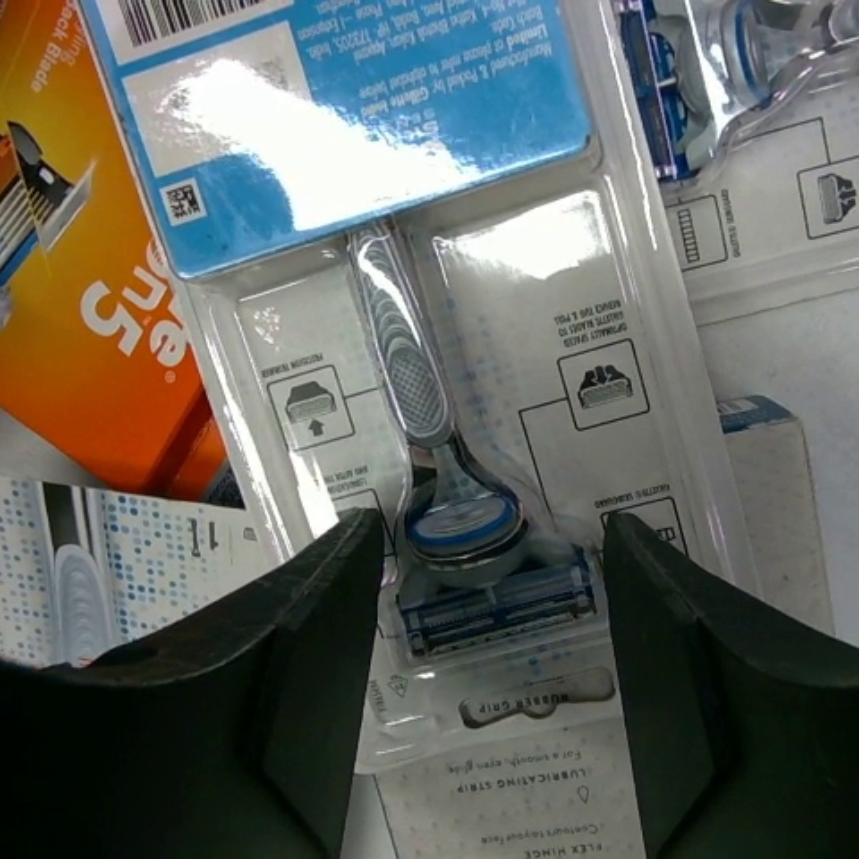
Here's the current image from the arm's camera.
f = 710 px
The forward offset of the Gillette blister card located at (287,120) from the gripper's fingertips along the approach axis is forty millimetres.
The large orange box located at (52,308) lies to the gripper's left.
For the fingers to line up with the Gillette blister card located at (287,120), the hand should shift thirty-four millimetres left.
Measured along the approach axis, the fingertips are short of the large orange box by forty-eight millimetres.
